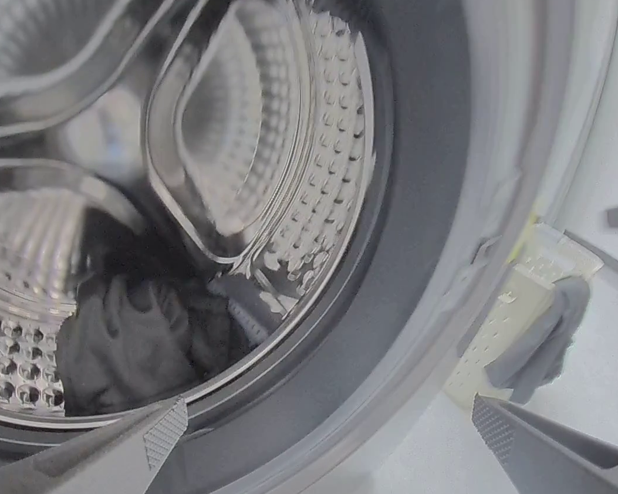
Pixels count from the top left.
straight-line distance the point at <375, 188> to the dark garment at <123, 339> (meters): 0.23
range to the point at <210, 226> (meters): 0.39
the grey garment at <539, 346> distance from the point at <142, 398> (meters): 0.55
